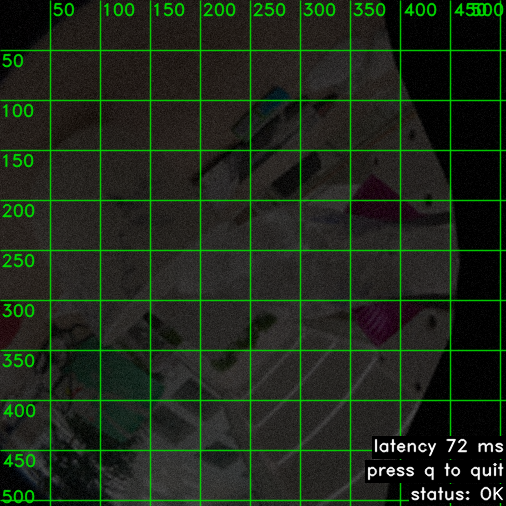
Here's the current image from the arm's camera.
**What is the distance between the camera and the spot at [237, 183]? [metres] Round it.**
0.45

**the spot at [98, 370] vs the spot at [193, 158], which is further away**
spot at [98, 370]

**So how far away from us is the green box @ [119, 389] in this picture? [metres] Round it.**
0.42

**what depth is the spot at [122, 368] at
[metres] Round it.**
0.45

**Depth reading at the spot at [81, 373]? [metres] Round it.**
0.37

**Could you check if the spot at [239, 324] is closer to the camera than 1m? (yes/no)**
no

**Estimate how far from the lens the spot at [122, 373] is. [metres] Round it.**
0.45

